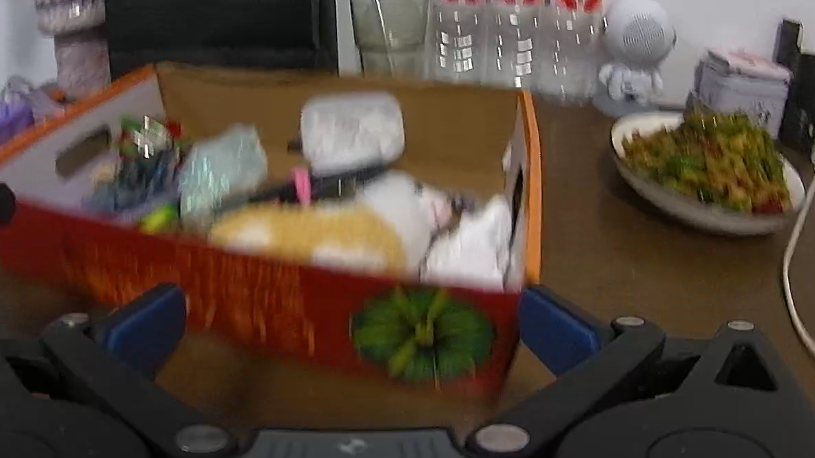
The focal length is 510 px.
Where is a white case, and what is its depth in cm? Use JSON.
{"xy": [351, 122], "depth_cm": 31.3}
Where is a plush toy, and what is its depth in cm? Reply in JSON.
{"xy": [406, 215], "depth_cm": 25.3}
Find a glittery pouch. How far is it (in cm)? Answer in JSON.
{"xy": [220, 170], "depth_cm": 29.6}
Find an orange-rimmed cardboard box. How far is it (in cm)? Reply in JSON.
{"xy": [284, 292], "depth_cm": 20.0}
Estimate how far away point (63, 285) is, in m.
0.262
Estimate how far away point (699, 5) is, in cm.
48.0
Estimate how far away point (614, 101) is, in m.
0.509
